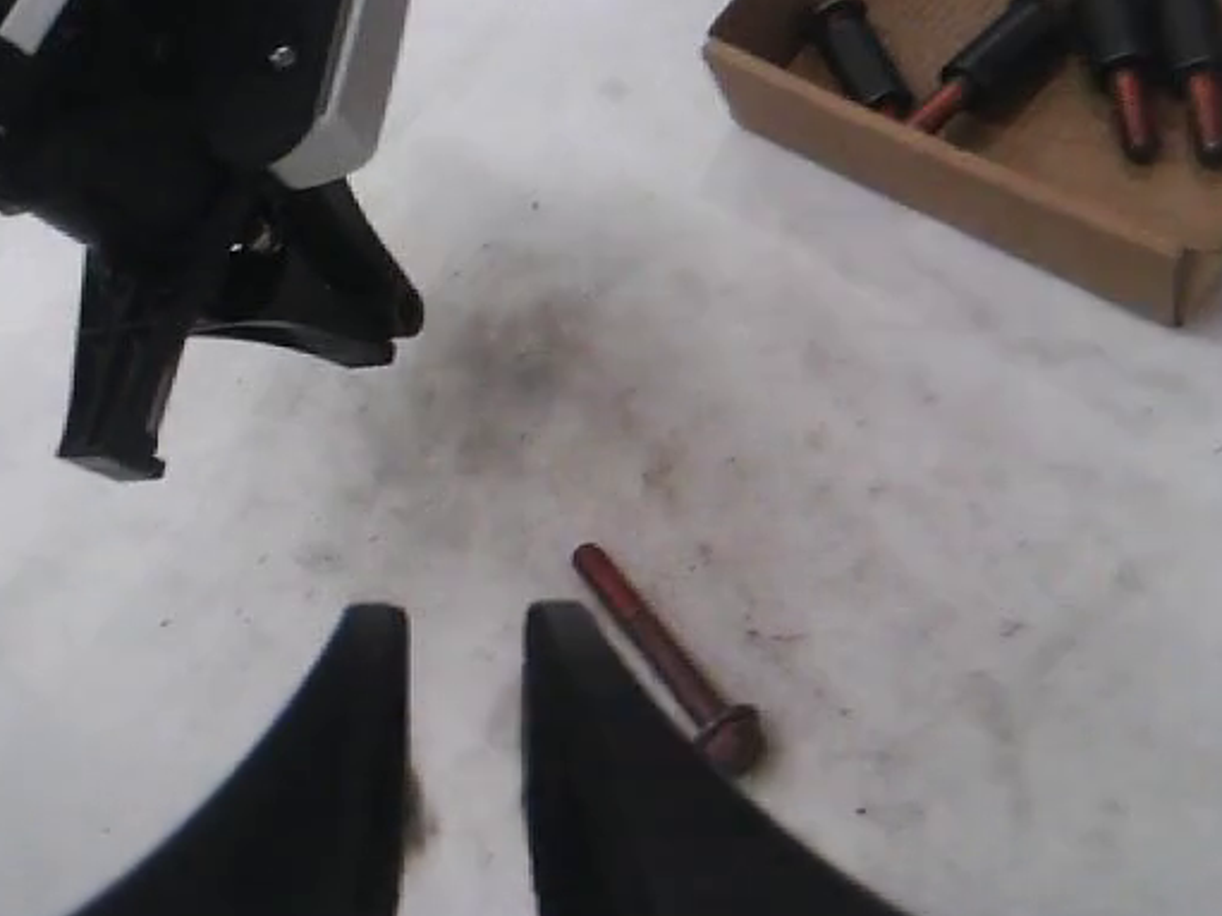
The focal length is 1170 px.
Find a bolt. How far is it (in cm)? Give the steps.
Pixel: (732, 740)
Endpoints: (581, 577), (756, 761)
Size in the image = √((756 - 581)² + (761 - 577)²) = 254 px
Actual size ≈ 6.9 cm
Depth = focal length × actual size / size in the image = 1170 × 6.9 / 254 = 31.8 cm
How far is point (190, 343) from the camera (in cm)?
45.2
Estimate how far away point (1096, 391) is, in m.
0.31
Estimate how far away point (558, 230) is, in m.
0.41
